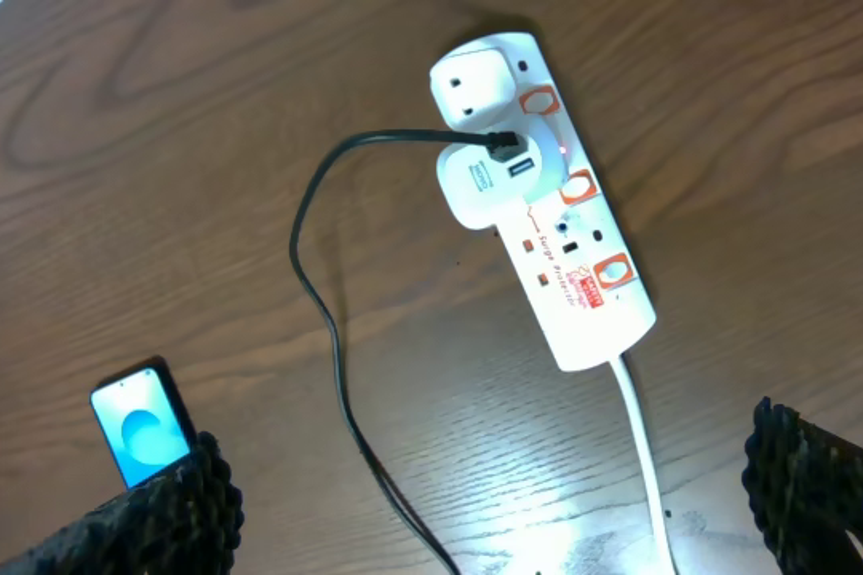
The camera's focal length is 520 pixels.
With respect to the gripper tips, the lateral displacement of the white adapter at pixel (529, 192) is 3 cm right.
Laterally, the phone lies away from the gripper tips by 26 cm left.
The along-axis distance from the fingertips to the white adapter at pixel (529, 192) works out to 20 cm.
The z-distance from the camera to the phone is 40 cm.
